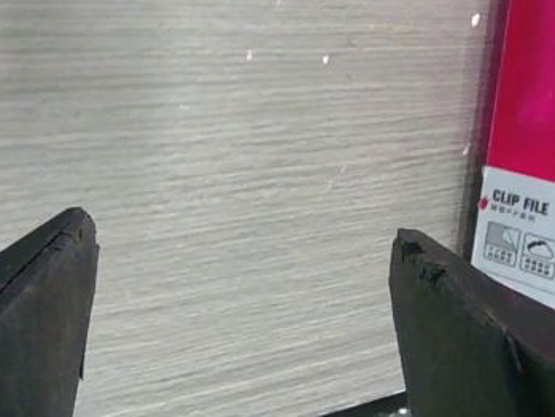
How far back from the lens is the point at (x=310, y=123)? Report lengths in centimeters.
28.4

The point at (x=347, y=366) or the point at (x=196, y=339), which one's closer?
point at (x=196, y=339)

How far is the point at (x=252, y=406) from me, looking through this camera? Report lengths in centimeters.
32.2

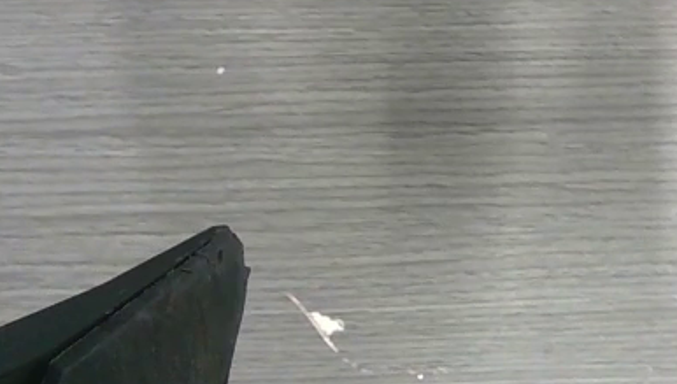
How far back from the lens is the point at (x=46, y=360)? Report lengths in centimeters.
9.4

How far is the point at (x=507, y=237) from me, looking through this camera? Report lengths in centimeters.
22.8

